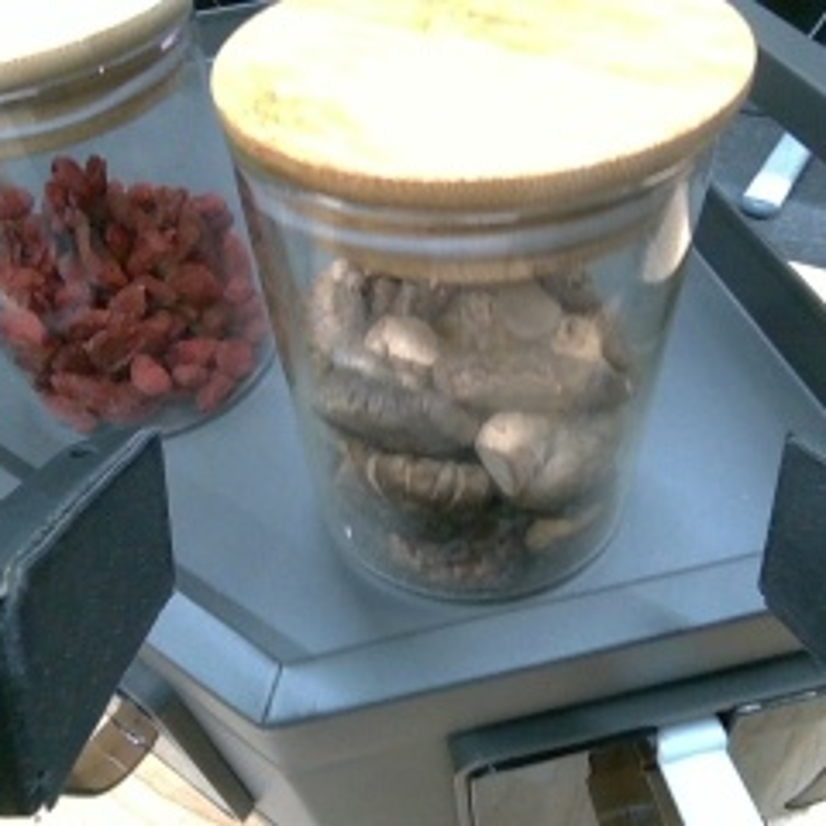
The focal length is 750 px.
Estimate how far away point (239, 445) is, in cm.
17.0
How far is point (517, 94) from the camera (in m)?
0.085
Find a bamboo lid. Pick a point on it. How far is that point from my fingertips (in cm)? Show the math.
Where the fingertips would meet: at (460, 456), depth ≈ 11.2 cm
Bamboo lid: at (435, 104), depth ≈ 8.4 cm
Forward = object depth - fingertip depth = 8.4 - 11.2 = -2.8 cm
Right of the fingertips ≈ -0.5 cm
Down from the fingertips ≈ -4.1 cm
Straight-line distance = √(forward² + right² + down²) = √((-2.8)² + (-0.5)² + (-4.1)²) = 5.0 cm
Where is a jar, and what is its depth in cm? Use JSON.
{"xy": [469, 139], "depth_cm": 7.9}
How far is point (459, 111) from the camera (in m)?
0.083
